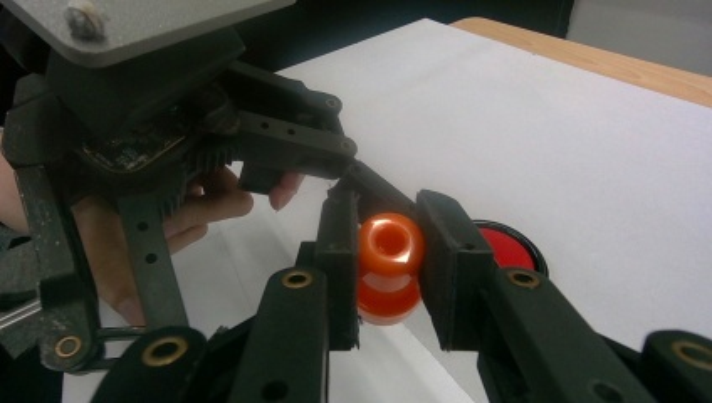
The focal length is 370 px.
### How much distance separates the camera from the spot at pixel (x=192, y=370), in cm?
Around 6 cm

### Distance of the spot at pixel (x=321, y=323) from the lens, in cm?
Around 7 cm

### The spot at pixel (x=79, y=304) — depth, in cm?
Around 7 cm

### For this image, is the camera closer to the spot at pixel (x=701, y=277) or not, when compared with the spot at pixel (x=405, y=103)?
Yes

